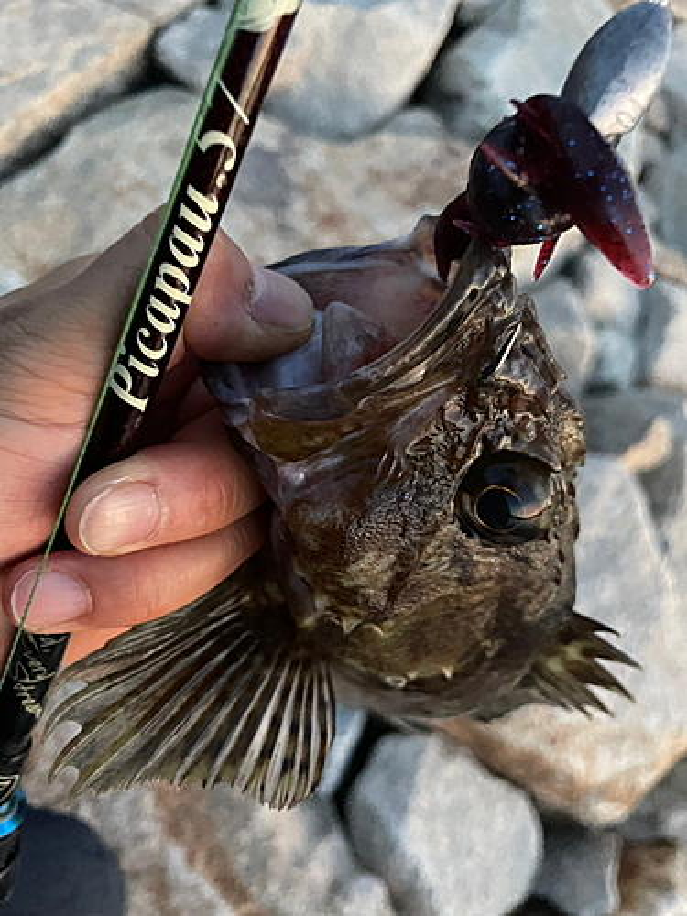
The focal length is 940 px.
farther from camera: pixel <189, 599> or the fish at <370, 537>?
Pixel <189, 599> is more distant.
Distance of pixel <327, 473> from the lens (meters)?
It's roughly 0.117 meters from the lens.
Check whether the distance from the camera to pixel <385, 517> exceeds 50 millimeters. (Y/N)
Y
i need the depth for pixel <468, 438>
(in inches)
Roughly 4.5 inches.
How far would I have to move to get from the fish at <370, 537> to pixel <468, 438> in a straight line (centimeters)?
approx 1.8 centimeters
